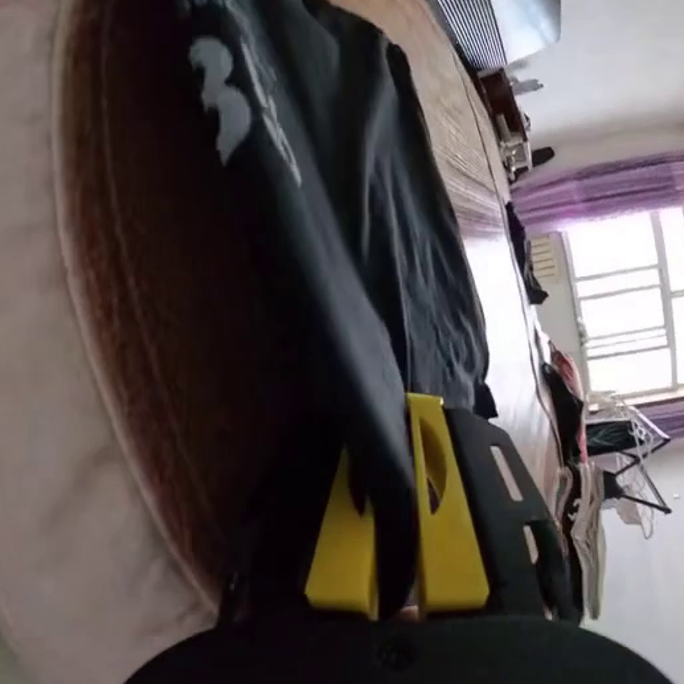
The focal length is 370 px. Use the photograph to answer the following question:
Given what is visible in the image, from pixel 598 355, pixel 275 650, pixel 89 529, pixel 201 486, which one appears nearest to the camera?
pixel 275 650

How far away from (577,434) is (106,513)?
1.552 m

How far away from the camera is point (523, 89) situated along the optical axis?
77.27 inches

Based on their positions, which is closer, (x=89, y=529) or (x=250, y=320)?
(x=89, y=529)

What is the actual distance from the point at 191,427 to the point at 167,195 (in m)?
0.083

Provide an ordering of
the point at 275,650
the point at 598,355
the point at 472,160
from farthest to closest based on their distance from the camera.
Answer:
the point at 598,355 → the point at 472,160 → the point at 275,650

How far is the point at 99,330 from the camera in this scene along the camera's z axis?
0.335 feet

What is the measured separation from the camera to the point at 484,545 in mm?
63

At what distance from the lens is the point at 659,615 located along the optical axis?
172.7 centimetres

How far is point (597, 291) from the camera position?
145.40 inches

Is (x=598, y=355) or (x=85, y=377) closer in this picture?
(x=85, y=377)

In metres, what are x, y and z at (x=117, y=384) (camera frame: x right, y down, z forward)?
(-0.070, 0.012, 0.105)

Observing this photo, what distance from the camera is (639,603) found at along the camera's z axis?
192.2 cm

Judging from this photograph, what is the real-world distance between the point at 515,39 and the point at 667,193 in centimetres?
295.0

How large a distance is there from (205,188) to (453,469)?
5.22 inches

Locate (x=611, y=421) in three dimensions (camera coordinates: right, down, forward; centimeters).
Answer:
(250.2, 74.2, 285.5)

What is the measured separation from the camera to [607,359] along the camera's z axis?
3.830 metres

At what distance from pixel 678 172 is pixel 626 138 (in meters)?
0.699

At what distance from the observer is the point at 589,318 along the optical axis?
149.96 inches

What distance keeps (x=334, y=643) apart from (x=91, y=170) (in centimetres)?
13.9

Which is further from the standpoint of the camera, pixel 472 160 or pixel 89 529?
pixel 472 160

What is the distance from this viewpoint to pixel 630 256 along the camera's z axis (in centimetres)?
341.9

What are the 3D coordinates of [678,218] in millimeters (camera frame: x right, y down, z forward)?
(3789, -1477, 3036)
